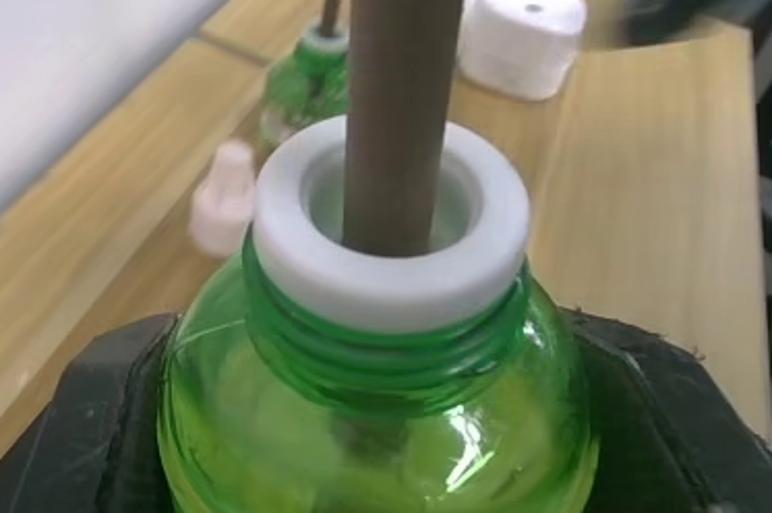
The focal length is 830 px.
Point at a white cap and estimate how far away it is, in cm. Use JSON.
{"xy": [224, 197], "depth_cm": 29.8}
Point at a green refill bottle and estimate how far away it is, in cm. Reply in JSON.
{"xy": [375, 487], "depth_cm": 6.8}
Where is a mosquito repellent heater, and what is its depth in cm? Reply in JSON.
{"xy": [520, 29], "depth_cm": 39.5}
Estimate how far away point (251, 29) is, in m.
0.43
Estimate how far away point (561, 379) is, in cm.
7.6
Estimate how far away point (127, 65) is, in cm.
38.9
